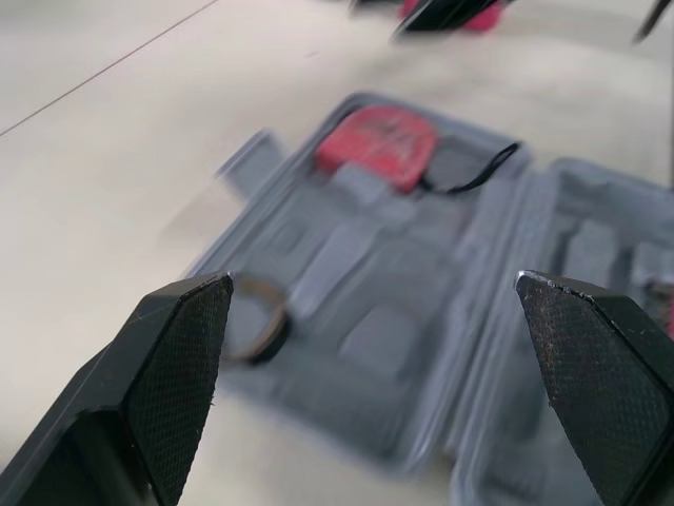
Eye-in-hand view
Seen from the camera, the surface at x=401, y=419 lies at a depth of 15.8 cm.
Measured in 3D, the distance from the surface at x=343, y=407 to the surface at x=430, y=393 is 3.4 cm.
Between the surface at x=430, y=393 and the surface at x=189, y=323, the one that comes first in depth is the surface at x=189, y=323.
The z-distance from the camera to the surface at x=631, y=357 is 6.3 cm.
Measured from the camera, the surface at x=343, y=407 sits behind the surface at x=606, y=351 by 9.1 cm.
